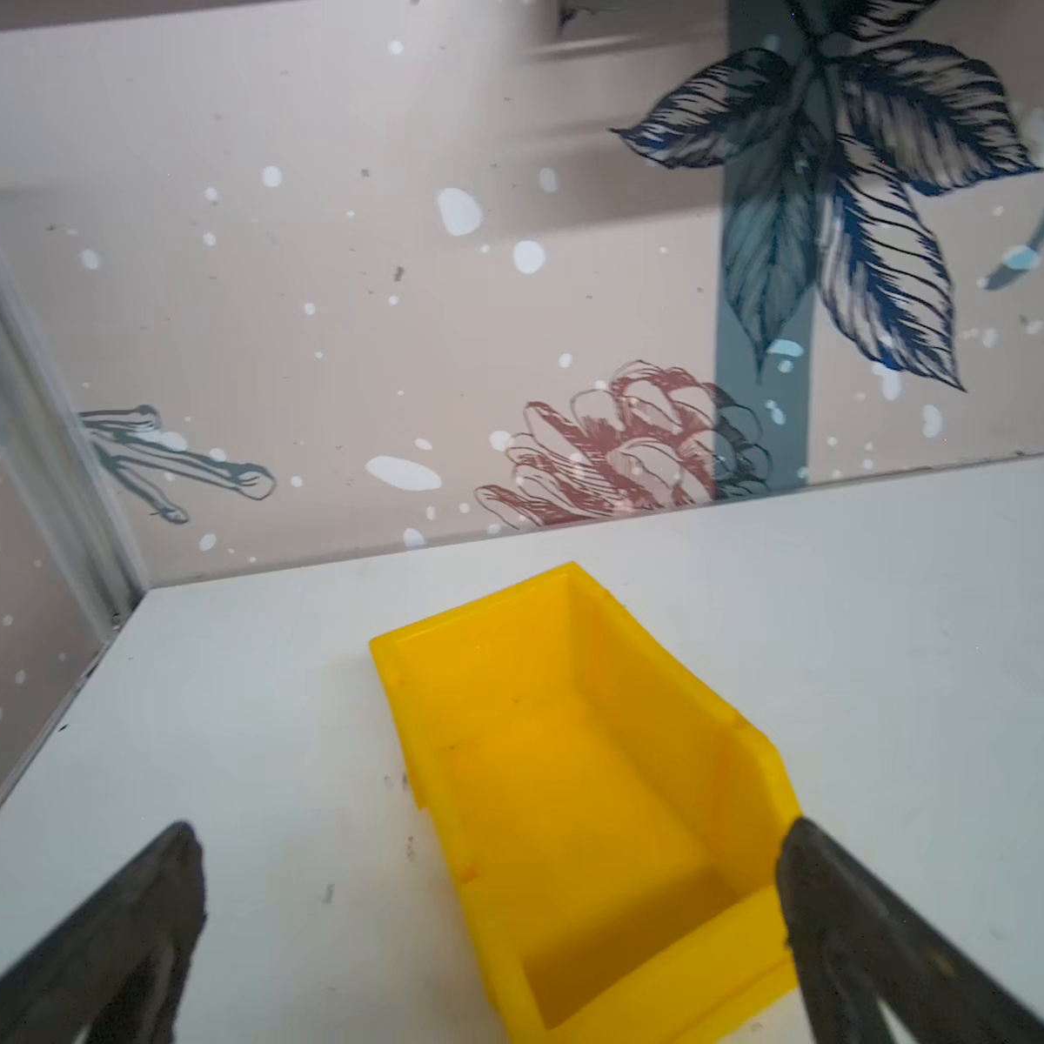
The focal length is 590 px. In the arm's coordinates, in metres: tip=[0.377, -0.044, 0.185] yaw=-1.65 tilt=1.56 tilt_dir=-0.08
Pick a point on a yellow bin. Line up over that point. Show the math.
Yellow bin: at (576, 794)
Going straight down, the gripper lands: below the picture
Gap right in the picture: about 0.027 m
Gap up in the picture: about 0.138 m
Picture right, in the arm's axes = (cos(yaw), sin(yaw)) = (cos(-1.65), sin(-1.65)) = (-0.079, -0.997)
Picture up, in the arm's axes = (-sin(yaw), cos(yaw)) = (0.997, -0.079)
Move = gap right * picture right + gap up * picture up = 0.027 * (-0.079, -0.997) + 0.138 * (0.997, -0.079) = (0.135, -0.038) m
New position = tip + move = (0.377, -0.044) + (0.135, -0.038) = (0.512, -0.082) m
Distance to move = sqrt(0.135^2 + (-0.038)^2) = 0.140 m
Lined up to begin with (within 0.02 m)? 0.140 >= 0.02, so no
